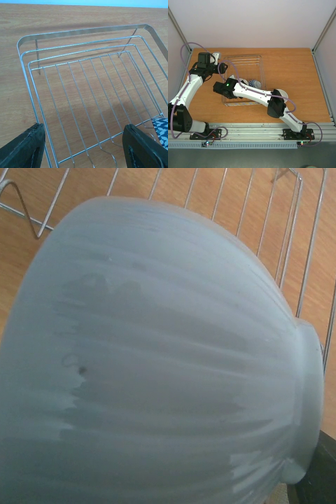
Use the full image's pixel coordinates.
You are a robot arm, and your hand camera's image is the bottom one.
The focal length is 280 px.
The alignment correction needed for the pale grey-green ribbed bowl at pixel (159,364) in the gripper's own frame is 0.004m left and 0.039m up.
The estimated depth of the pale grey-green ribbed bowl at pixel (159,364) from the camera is 0.062m.
